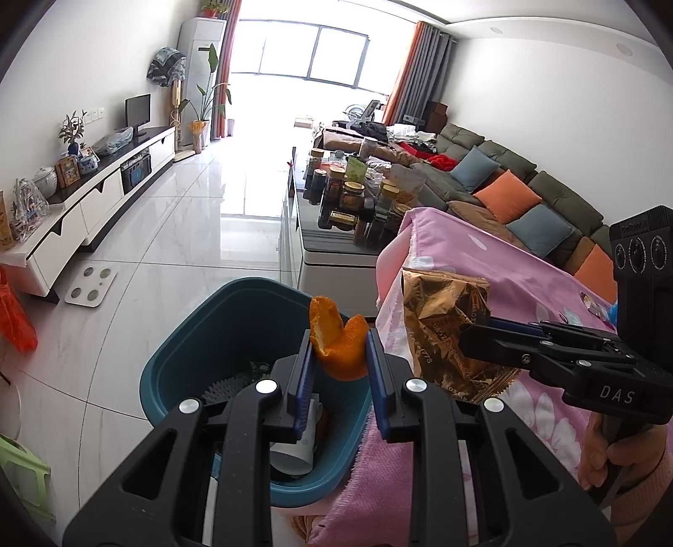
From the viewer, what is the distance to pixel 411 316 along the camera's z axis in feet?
0.43

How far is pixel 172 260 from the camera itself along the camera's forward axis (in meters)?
1.10

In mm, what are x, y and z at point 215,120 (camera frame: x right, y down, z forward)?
(-1570, -1899, 2561)

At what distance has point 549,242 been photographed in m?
1.21

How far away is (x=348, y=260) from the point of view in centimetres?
80.1

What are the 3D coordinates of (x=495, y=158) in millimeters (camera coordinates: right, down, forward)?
(1379, -1005, 1836)

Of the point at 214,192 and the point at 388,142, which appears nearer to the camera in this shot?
the point at 214,192

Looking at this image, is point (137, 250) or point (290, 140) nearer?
point (137, 250)

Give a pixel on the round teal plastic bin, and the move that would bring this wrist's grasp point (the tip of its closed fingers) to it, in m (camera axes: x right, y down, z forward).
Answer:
(197, 349), offset (-0.134, 0.039, 0.080)

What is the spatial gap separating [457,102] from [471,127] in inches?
21.15

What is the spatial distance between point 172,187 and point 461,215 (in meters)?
2.12

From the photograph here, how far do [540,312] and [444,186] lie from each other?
172.4 centimetres

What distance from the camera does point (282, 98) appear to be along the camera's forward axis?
12.080 ft

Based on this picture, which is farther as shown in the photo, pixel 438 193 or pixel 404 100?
pixel 404 100

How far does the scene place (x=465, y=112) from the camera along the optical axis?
8.185 feet

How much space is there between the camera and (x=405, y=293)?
132 mm

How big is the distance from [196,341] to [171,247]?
49.35 inches

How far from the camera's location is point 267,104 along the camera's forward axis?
3.64 meters
